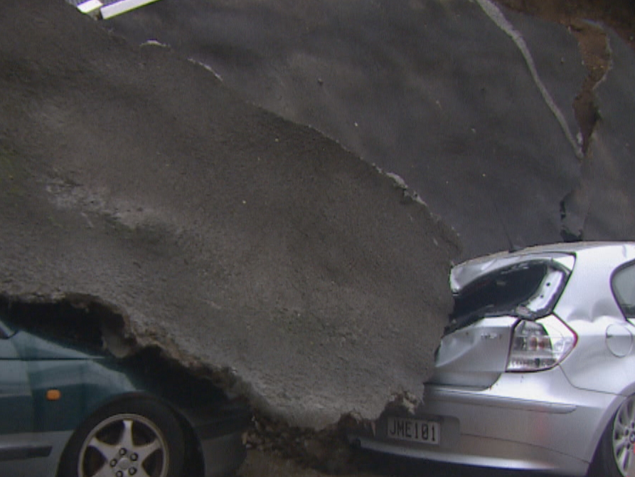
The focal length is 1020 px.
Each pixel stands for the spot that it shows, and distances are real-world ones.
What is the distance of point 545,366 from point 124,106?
2849 mm

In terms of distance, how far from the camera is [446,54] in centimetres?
896

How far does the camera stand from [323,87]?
26.7 feet

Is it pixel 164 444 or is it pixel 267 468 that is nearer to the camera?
pixel 164 444

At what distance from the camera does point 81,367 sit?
4776 millimetres

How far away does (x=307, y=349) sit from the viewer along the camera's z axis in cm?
551

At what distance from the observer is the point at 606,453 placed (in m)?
5.59

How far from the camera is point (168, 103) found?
620 cm

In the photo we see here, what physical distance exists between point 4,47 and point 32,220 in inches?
47.8

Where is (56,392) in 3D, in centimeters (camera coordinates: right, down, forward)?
(-119, 70, 467)

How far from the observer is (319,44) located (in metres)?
8.33

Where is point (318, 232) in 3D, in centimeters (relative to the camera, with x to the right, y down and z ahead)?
(0, -4, 611)

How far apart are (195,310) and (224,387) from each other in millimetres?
458

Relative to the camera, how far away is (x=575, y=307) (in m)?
5.71

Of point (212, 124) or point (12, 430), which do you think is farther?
point (212, 124)

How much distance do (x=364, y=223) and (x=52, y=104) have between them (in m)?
1.97

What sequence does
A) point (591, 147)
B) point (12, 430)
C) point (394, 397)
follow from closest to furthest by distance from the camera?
point (12, 430)
point (394, 397)
point (591, 147)

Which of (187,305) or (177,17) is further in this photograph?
(177,17)

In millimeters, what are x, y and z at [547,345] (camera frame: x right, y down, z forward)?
(1259, 585, 5557)

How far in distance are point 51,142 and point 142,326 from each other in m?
1.32

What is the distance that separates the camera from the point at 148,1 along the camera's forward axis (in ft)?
25.2

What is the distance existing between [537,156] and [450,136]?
88 centimetres

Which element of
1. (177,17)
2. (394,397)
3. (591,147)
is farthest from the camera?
(591,147)
